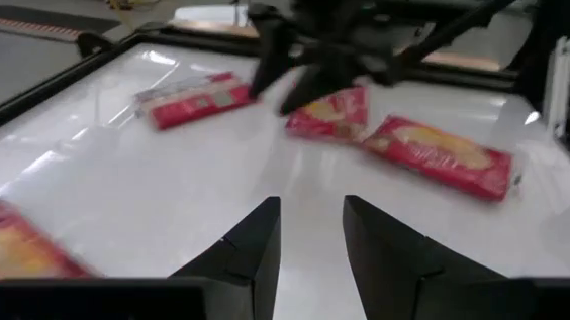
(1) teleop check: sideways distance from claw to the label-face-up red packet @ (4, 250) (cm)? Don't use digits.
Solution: Left: twenty-three centimetres.
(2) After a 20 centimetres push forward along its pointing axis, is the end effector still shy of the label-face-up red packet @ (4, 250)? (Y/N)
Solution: N.
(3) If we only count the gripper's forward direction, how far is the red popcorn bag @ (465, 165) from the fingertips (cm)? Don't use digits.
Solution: Twenty-five centimetres.
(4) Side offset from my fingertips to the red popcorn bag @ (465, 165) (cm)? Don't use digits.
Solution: Right: twenty centimetres.
